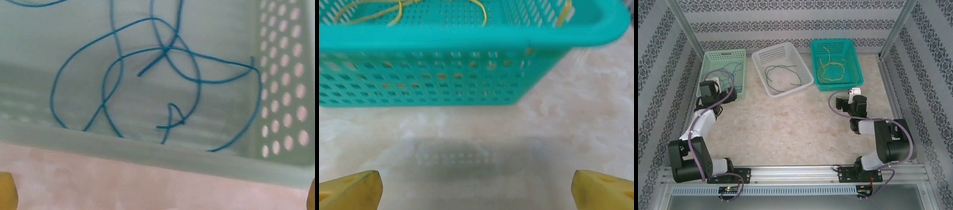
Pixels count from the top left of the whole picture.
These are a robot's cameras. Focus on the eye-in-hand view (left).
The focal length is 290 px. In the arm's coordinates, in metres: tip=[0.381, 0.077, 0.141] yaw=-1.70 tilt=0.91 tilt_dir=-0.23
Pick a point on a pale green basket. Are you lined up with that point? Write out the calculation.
Pale green basket: pixel (150, 151)
Where the gripper would land if lowered straight down: (138, 208)
Gap right in the image: about 0.000 m
Gap up in the image: about 0.021 m
Image right, in the arm's axes = (cos(yaw), sin(yaw)) = (cos(-1.70), sin(-1.70)) = (-0.129, -0.992)
Image up, in the arm's axes = (-sin(yaw), cos(yaw)) = (0.992, -0.129)
Move = gap right * image right + gap up * image up = 0.000 * (-0.129, -0.992) + 0.021 * (0.992, -0.129) = (0.021, -0.003) m
Goal = tip + move = (0.381, 0.077) + (0.021, -0.003) = (0.402, 0.074) m
Length of the move = sqrt(0.021^2 + (-0.003)^2) = 0.021 m
Lined up (within 0.02 m)? 0.021 >= 0.02, so no
